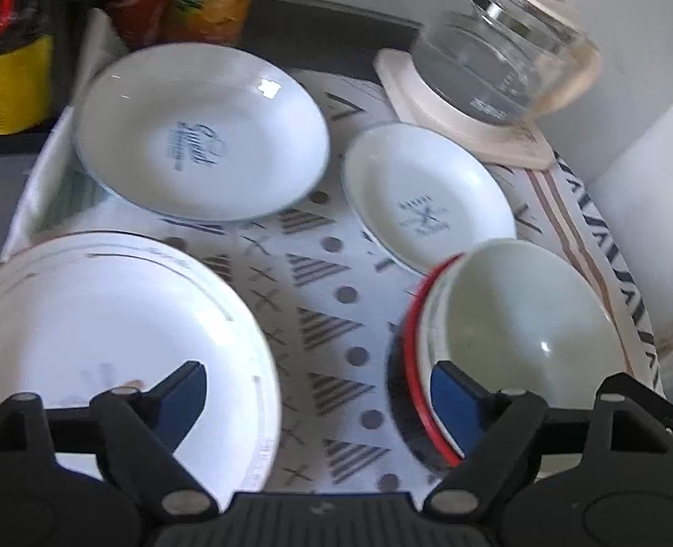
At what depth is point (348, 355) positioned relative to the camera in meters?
0.33

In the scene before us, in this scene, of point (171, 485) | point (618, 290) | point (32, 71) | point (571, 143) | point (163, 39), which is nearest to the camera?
point (171, 485)

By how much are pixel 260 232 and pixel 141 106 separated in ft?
0.53

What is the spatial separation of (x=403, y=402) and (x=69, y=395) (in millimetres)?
231

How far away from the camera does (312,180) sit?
34.8cm

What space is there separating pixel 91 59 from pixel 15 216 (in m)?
0.14

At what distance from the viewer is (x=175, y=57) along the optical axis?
36.8cm

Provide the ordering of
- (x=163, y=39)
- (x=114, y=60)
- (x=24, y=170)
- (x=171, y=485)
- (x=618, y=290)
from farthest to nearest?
(x=618, y=290) > (x=163, y=39) > (x=114, y=60) > (x=24, y=170) > (x=171, y=485)

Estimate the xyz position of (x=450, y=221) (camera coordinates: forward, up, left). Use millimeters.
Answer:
(432, 50, -110)

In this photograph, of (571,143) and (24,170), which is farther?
(571,143)

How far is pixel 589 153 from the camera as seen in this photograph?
3.184ft

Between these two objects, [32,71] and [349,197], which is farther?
[349,197]

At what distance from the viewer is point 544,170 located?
0.56 meters

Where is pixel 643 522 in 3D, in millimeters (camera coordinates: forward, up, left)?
(49, -37, -46)

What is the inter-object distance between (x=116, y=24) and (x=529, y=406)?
1.528ft

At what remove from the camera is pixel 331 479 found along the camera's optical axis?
0.28 m

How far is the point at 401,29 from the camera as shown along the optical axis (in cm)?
53.5

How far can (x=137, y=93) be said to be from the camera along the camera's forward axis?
0.35m

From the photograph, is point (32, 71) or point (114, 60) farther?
point (114, 60)

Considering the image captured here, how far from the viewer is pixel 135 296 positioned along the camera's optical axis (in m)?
0.28

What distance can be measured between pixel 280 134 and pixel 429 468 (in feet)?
1.00

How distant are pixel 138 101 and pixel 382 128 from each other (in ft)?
0.74

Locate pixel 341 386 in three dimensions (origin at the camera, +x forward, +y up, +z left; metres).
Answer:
(0.316, -0.079, -0.004)
